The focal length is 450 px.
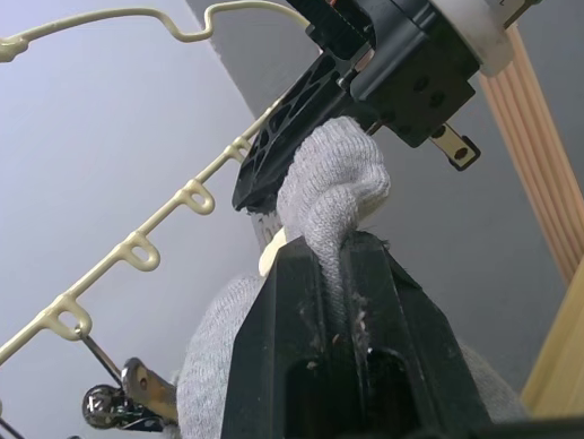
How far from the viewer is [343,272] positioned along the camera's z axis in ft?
0.265

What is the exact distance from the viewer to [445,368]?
6.3 cm

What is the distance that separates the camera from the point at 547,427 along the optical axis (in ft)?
0.166

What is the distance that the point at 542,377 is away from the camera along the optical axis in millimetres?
318

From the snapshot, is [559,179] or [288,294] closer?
[288,294]

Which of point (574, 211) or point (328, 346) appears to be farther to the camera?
point (574, 211)

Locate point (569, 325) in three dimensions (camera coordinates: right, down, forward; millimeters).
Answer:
(216, 82, 342)

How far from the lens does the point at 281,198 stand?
0.111 m

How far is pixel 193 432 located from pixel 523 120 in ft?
1.277

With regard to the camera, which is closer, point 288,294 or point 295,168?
point 288,294

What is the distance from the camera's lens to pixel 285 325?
0.226ft

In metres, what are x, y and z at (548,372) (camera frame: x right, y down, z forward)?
(0.185, 0.111, 0.318)

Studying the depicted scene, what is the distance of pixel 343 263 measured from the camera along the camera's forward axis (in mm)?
82

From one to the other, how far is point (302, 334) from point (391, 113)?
0.324 feet

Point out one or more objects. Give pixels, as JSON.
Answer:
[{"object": "clips", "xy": [121, 389]}]

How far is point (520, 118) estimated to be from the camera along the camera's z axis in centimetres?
38.6
